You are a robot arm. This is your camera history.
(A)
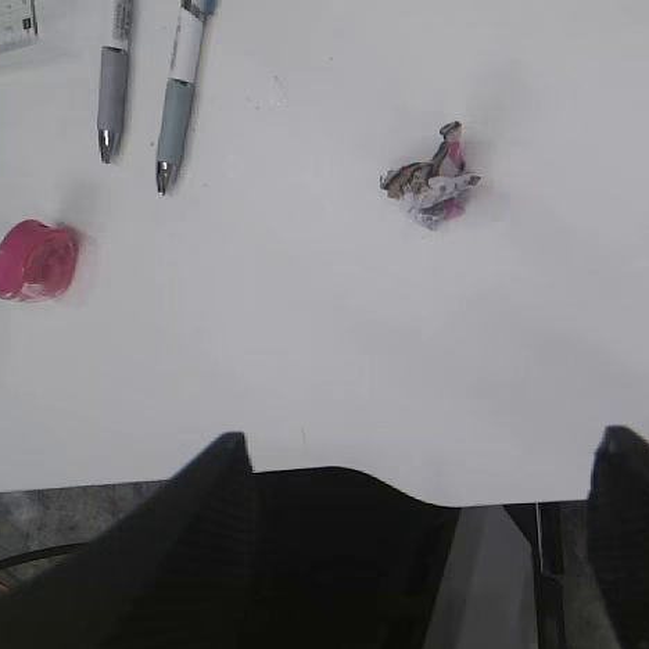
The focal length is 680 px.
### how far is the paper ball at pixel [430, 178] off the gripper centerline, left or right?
Right: 0.3 inches

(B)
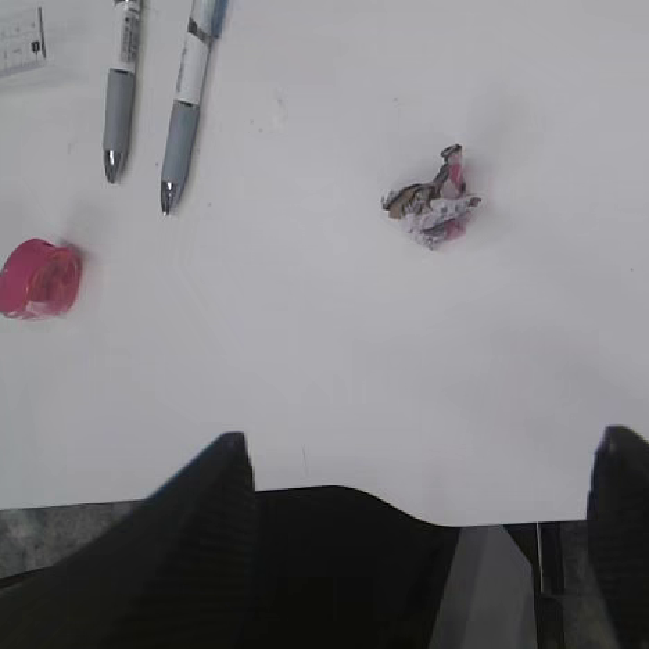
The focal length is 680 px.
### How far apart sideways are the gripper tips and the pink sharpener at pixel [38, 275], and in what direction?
Left: 7.2 inches

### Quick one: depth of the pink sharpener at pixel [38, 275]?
13.2 inches

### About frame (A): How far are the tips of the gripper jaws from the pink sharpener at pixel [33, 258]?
11.3 inches

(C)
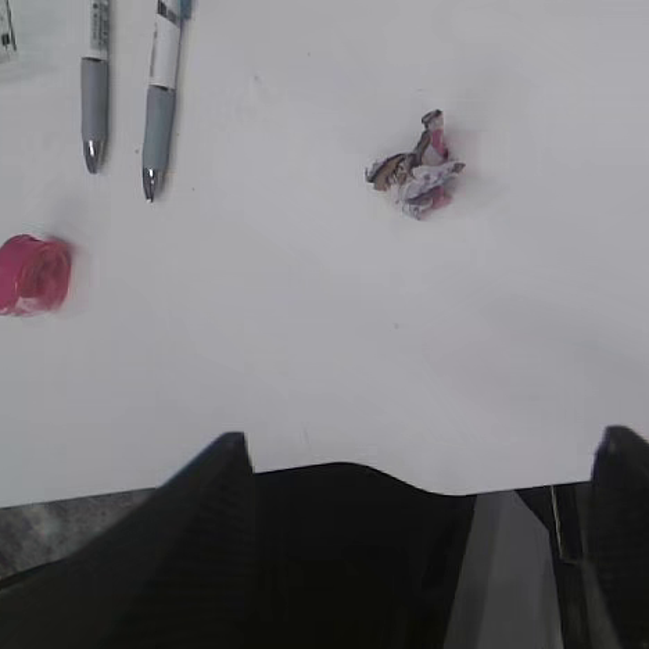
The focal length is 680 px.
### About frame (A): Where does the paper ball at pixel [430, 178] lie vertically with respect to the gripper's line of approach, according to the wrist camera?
Up: 0.3 inches

